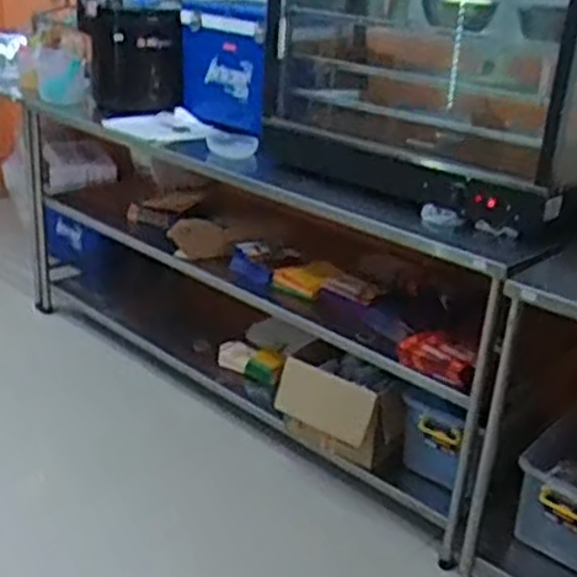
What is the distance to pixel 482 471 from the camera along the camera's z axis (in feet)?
6.312

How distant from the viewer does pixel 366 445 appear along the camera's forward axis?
88.26 inches

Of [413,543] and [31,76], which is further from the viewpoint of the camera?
[31,76]

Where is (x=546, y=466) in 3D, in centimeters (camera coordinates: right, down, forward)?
(62.6, 43.3, 197.0)

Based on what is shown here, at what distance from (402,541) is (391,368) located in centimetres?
52.5

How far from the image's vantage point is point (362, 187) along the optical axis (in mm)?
1987

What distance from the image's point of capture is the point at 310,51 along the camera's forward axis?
2100mm

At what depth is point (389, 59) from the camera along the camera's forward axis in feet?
5.853

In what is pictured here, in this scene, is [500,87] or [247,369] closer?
[500,87]

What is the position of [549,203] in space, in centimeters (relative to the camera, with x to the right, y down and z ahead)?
(53.8, -17.5, 169.0)

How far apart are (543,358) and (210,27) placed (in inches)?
50.77

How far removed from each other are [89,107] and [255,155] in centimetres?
80.3

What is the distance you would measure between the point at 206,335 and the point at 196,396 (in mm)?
261

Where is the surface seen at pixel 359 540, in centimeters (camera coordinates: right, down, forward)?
(21.3, 75.2, 241.9)

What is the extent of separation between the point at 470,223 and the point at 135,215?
4.015ft

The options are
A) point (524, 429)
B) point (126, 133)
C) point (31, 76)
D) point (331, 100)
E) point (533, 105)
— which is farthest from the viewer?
point (31, 76)

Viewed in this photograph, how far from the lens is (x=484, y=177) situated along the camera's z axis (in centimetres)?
170.3

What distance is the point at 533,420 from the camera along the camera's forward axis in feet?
6.237

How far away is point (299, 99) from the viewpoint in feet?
6.999

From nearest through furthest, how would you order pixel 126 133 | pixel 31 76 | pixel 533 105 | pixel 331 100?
pixel 533 105
pixel 331 100
pixel 126 133
pixel 31 76

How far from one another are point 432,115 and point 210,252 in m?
0.798

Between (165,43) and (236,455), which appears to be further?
(236,455)

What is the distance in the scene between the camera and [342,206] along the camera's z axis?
2.029 metres
